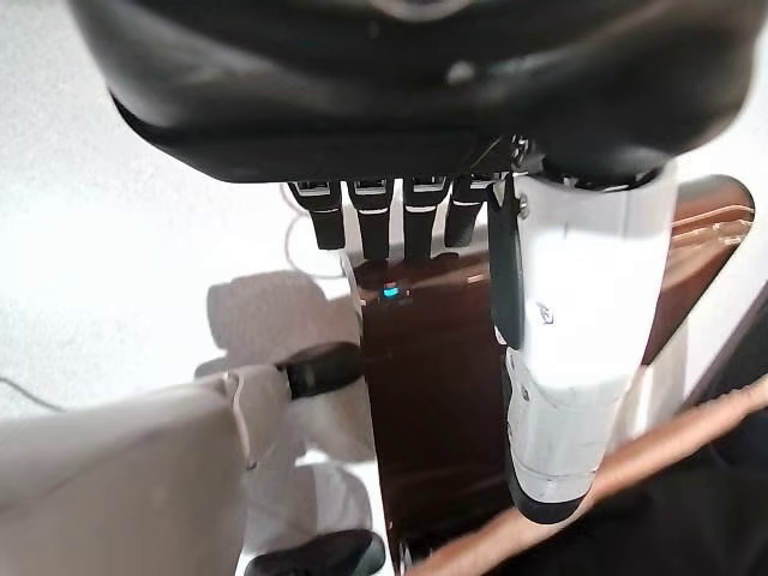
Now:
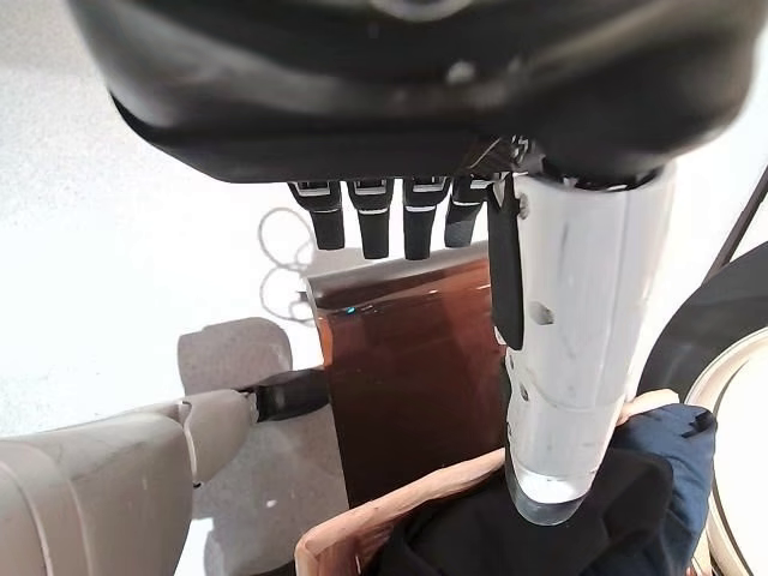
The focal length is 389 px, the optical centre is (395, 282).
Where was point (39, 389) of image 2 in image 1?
[64, 354]
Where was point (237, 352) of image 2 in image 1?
[267, 320]
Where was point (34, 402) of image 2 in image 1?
[60, 367]
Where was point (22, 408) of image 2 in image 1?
[48, 373]
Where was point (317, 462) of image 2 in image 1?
[352, 436]
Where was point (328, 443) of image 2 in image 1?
[363, 417]
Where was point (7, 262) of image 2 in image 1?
[22, 219]
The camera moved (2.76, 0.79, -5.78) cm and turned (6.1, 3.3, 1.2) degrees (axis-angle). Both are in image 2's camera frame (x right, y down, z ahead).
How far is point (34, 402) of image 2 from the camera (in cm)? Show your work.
Same point in image 1: (60, 367)
Lens distortion: small
Without the rotation = (60, 367) rotated by (-6.1, -3.3, -1.2) degrees = (10, 426)
Parallax in x = 10 - 34 = -24 px
Pixels from centre = 10 - 395 = -385 px
Depth = (focal length · move right - pixels from centre · move ahead) / parallax = (389 · 2.76 - (-385) · (-5.78)) / (-24) = (1073.64 - 2225.3) / (-24) = -1151.66 / (-24) = 48.0 cm
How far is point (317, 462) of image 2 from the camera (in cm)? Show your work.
Same point in image 1: (352, 436)
Lens distortion: small
Without the rotation = (352, 436) rotated by (-6.1, -3.3, -1.2) degrees = (330, 489)
Parallax in y = 489 - 462 = 27 px
Pixels from centre = 489 - 282 = 207 px
Depth = (focal length · move down - pixels from centre · move ahead) / parallax = (389 · 0.79 - 207 · (-5.78)) / 27 = (307.31 - (-1196.46)) / 27 = 1503.77 / 27 = 55.7 cm
